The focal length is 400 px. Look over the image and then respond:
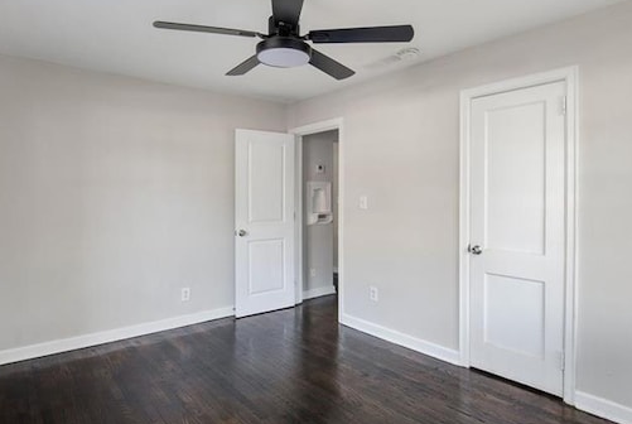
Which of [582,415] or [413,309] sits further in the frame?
[413,309]

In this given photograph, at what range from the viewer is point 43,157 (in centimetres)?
314

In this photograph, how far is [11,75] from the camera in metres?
2.96

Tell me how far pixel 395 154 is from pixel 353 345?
5.71 feet

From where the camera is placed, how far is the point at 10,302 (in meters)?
3.03

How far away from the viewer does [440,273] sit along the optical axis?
3398mm

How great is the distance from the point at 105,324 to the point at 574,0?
13.9ft

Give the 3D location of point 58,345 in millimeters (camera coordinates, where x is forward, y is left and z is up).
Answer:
(3280, 2183, -1127)

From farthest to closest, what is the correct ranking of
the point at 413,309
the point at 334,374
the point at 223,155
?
the point at 223,155 > the point at 413,309 > the point at 334,374

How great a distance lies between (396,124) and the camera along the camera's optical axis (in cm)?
366

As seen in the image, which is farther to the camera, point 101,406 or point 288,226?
point 288,226

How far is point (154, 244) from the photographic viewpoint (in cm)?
382

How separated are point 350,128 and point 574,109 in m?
1.93

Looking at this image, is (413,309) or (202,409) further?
(413,309)

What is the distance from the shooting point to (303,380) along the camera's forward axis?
294 centimetres

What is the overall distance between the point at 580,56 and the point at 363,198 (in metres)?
2.00

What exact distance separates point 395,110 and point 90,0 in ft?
8.30

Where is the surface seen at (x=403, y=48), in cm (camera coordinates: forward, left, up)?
(306, -65, 124)

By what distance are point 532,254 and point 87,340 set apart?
361cm

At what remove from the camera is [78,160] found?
3333mm

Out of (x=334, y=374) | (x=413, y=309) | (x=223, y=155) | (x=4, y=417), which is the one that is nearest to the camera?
(x=4, y=417)

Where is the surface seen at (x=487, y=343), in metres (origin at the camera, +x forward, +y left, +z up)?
(3.13, -1.25, -0.97)

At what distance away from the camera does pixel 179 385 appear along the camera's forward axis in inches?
110
